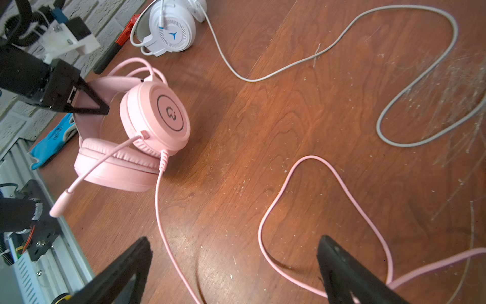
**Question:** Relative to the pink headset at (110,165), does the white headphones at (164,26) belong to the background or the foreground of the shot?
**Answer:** The background

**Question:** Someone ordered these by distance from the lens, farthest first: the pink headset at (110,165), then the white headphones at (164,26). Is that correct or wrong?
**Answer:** Wrong

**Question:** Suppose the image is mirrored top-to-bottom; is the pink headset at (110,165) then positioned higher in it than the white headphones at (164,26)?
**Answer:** Yes

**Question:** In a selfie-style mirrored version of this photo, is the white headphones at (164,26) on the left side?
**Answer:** No

